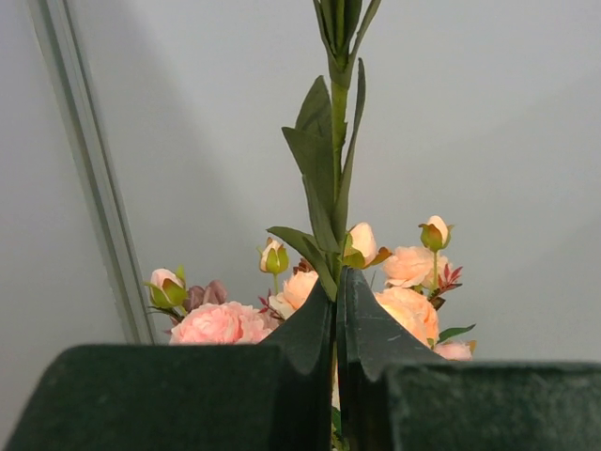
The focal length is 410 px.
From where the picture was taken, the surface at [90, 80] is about 495 millimetres away.
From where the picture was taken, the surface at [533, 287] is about 583 millimetres away.
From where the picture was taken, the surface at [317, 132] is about 108 millimetres away.
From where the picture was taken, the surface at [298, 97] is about 491 millimetres away.
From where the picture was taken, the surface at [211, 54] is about 477 millimetres away.
